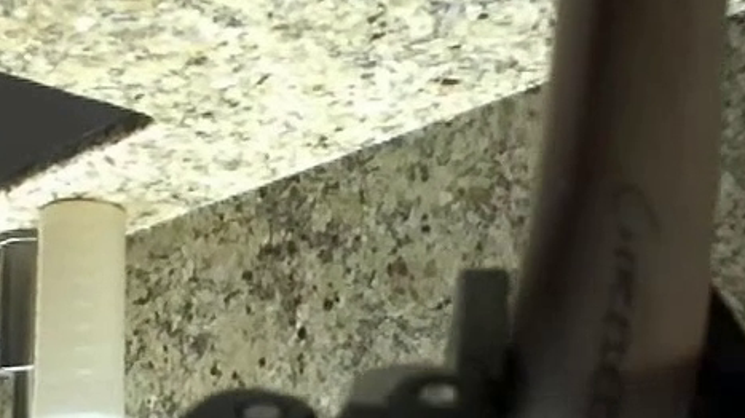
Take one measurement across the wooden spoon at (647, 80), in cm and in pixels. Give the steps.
Actual span: about 2.0 cm
Endpoints: (551, 73), (720, 86)
Span in pixels = sqrt((720 - 551)^2 + (86 - 73)^2) = 169 px
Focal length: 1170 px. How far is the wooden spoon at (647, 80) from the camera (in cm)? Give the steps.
Distance from the camera = focal length * actual span / span in pixels = 1170 * 2.0 / 169 = 13.8 cm
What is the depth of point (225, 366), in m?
0.817
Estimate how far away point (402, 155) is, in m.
0.739
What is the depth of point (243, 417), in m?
0.120
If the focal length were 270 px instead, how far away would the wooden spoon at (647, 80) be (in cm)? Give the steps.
Distance from the camera = focal length * actual span / span in pixels = 270 * 2.0 / 169 = 3.2 cm
